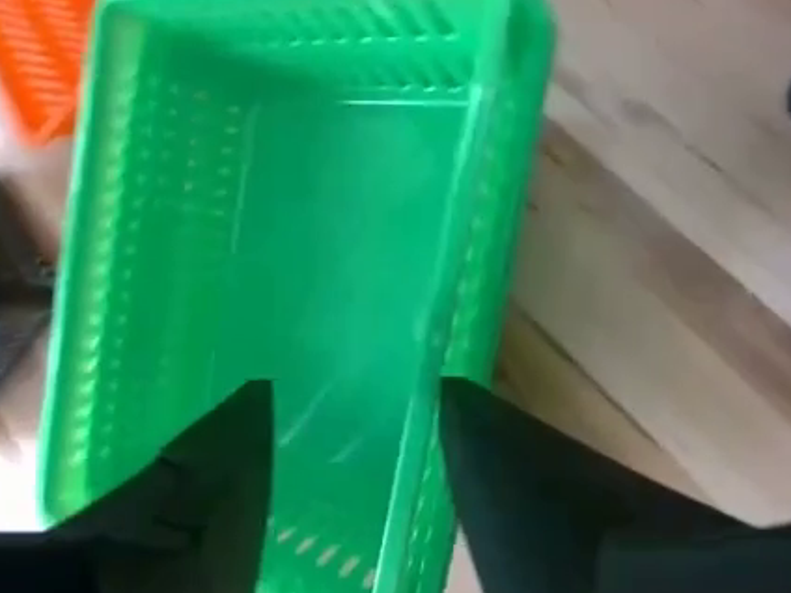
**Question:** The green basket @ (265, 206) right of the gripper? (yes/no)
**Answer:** No

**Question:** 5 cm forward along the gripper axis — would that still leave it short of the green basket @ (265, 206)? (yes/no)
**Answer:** Yes

